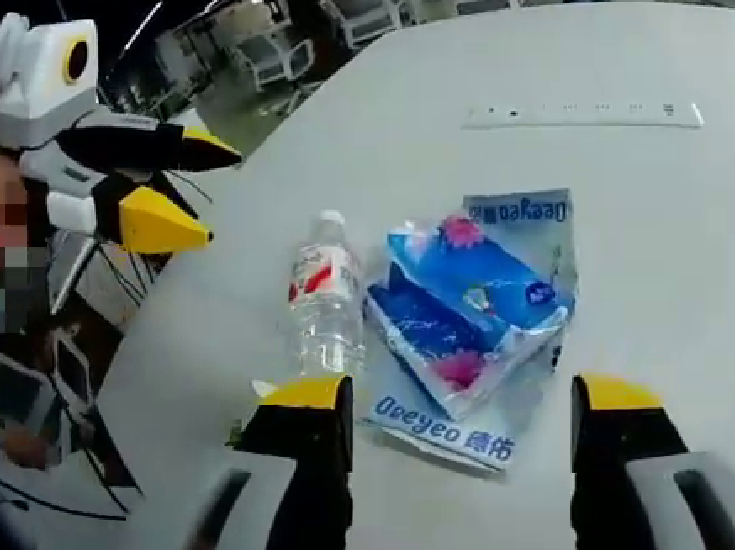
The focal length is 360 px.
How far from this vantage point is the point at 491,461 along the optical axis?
0.17 meters

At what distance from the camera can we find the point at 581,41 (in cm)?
43.4

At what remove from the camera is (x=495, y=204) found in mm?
276

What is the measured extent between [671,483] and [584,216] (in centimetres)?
26.7

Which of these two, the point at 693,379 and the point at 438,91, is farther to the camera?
the point at 438,91

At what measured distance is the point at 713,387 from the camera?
0.430ft

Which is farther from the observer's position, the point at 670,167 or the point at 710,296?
the point at 670,167

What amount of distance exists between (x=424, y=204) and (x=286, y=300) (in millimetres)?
170

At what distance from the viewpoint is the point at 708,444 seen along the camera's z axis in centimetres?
11.6

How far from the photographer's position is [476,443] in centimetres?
18.7

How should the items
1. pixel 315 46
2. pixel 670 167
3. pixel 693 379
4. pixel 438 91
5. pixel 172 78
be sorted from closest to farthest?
1. pixel 693 379
2. pixel 670 167
3. pixel 438 91
4. pixel 315 46
5. pixel 172 78

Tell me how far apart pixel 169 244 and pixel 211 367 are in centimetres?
23.6

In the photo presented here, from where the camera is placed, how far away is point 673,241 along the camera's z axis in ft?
0.64

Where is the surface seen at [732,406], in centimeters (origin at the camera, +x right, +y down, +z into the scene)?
(20.6, 9.7, 11.7)

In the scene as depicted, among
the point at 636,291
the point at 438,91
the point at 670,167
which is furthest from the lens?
the point at 438,91

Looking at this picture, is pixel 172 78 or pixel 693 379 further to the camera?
pixel 172 78

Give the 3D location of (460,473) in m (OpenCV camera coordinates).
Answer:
(0.049, 0.126, 0.192)

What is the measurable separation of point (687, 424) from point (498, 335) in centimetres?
13.5

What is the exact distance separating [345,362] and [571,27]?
71.2 centimetres

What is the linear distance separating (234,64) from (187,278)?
547.2 centimetres

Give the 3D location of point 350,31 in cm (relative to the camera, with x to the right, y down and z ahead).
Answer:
(-24.4, -193.1, 238.8)

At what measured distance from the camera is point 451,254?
268 mm

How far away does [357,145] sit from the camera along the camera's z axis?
0.49m
